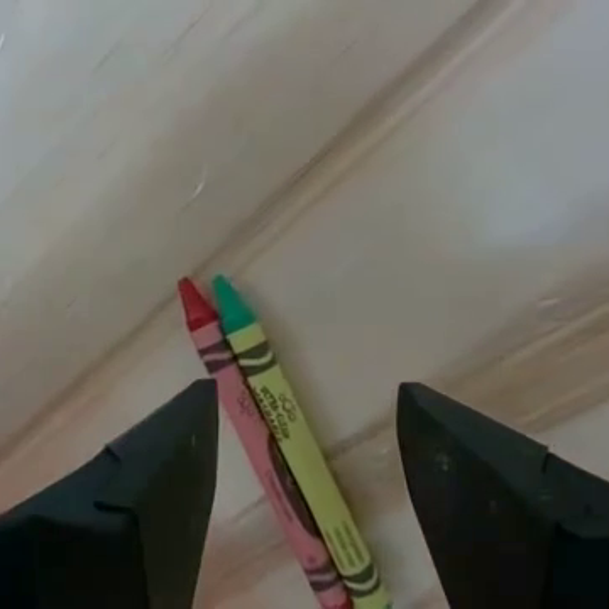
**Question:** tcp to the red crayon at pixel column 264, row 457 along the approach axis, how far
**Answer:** 17 mm

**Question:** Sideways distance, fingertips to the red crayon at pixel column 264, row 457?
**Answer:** left: 9 mm

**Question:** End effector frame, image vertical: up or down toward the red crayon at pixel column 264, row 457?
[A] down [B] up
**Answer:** A

